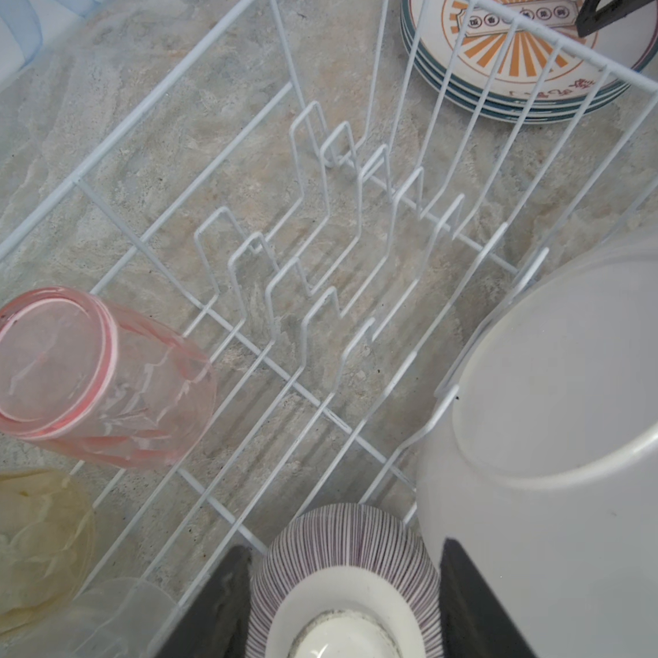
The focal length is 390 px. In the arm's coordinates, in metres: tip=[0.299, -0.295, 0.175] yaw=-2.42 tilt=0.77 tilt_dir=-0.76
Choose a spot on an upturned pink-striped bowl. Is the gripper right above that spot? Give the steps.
Upturned pink-striped bowl: pixel (348, 587)
Spot straight below the gripper: (351, 519)
Gap right in the image ~ -0.001 m
Gap up in the image ~ -0.025 m
Image right, in the arm's axes = (cos(yaw), sin(yaw)) = (cos(-2.42), sin(-2.42)) = (-0.751, -0.661)
Image up, in the arm's axes = (-sin(yaw), cos(yaw)) = (0.661, -0.751)
Move = gap right * image right + gap up * image up = -0.001 * (-0.751, -0.661) + (-0.025) * (0.661, -0.751) = (-0.016, 0.019) m
New position = tip + move = (0.299, -0.295) + (-0.016, 0.019) = (0.283, -0.276) m
Distance to move = sqrt((-0.016)**2 + 0.019**2) = 0.025 m
Lined up (within 0.02 m)? 0.025 >= 0.02, so no
